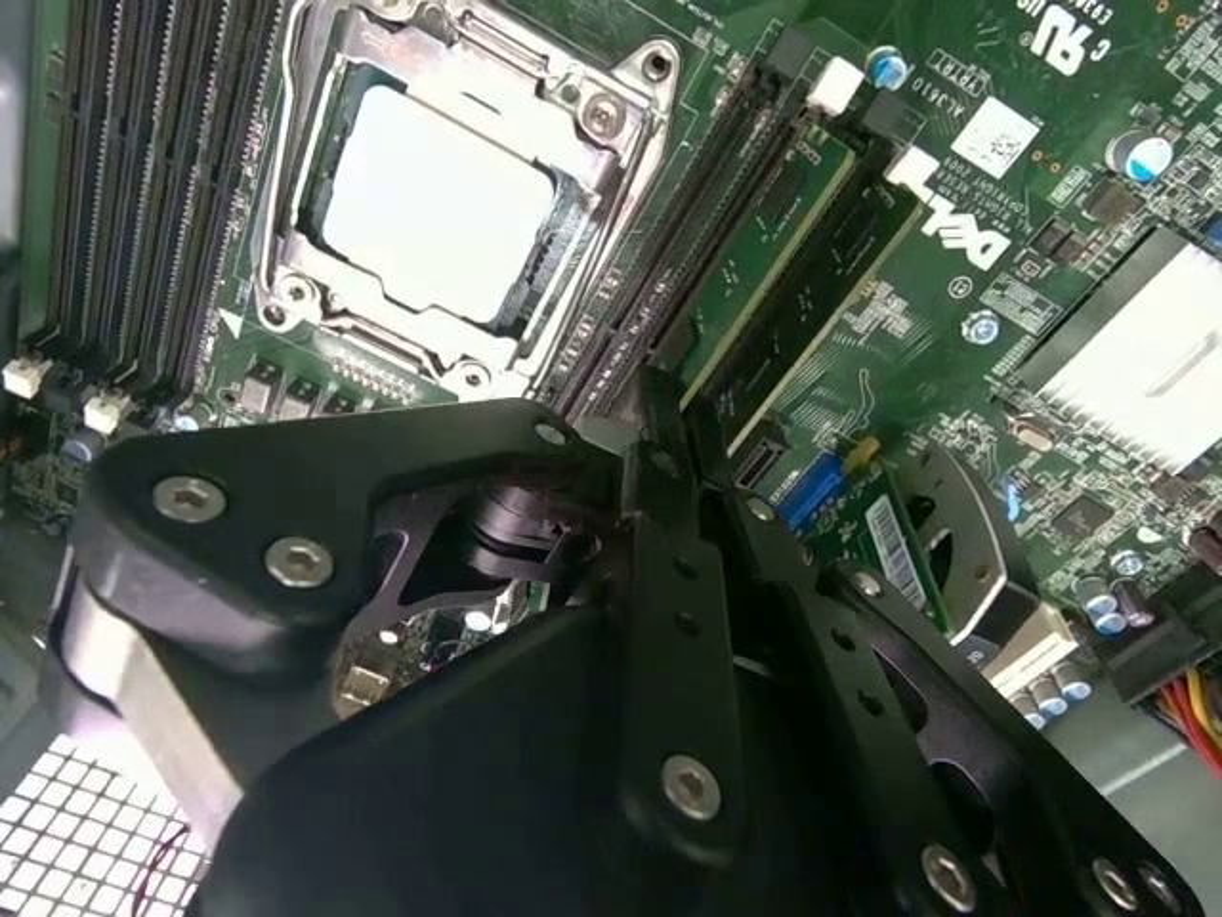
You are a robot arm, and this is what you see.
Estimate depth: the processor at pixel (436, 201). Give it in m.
Approximately 0.162 meters.

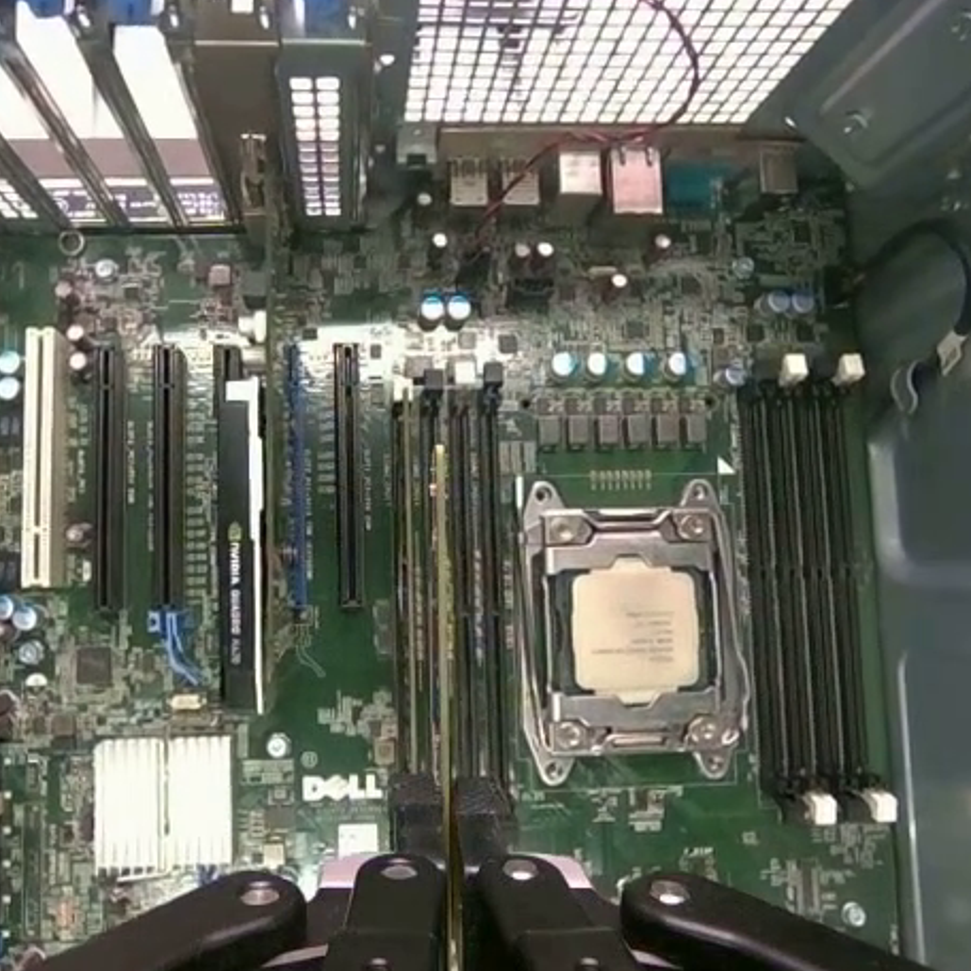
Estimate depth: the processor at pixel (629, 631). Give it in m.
Approximately 0.285 meters.

